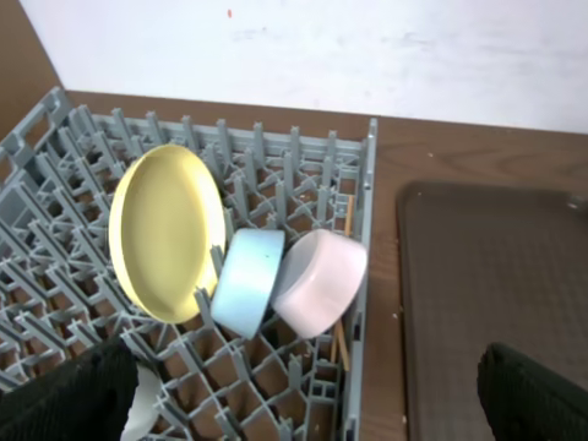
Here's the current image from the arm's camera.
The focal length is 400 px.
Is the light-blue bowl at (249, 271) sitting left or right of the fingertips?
left
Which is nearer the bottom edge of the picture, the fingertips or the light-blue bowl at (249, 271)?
the fingertips
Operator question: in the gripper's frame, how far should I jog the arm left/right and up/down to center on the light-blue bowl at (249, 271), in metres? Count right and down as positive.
(-0.052, 0.132)
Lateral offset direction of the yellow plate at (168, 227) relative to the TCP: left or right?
left
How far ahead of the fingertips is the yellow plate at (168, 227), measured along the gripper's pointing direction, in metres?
0.310
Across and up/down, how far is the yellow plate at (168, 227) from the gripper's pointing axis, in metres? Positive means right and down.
(-0.148, 0.122)
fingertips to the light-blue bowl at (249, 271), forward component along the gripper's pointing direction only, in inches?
9.4
